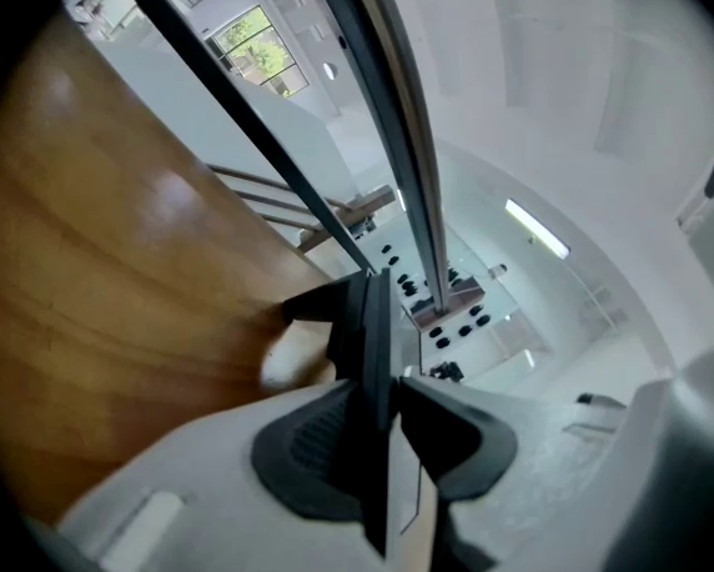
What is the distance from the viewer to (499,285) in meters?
2.804

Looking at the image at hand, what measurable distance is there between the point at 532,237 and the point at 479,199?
1.415 meters

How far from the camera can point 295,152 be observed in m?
1.402

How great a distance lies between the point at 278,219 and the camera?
1753 mm

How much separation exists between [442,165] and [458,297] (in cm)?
298.7

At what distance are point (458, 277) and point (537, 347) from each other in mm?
1990

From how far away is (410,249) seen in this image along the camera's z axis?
12.557 feet

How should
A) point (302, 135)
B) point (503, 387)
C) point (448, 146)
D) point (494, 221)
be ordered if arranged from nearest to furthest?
point (302, 135) → point (448, 146) → point (503, 387) → point (494, 221)

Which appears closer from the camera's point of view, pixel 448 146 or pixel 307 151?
pixel 307 151

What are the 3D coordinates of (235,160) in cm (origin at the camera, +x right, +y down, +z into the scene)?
(-100.8, -101.5, 125.3)

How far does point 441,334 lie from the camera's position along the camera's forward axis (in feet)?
9.724

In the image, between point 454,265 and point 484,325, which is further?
point 454,265

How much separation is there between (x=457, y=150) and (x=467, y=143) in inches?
5.85

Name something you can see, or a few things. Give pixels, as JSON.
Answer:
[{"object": "telephone handset", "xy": [372, 345]}]

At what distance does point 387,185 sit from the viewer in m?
1.942

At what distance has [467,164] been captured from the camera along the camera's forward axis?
1.747 metres

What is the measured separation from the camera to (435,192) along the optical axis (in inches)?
13.52

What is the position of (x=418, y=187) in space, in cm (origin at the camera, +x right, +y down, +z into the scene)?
(11.7, -19.1, 32.9)
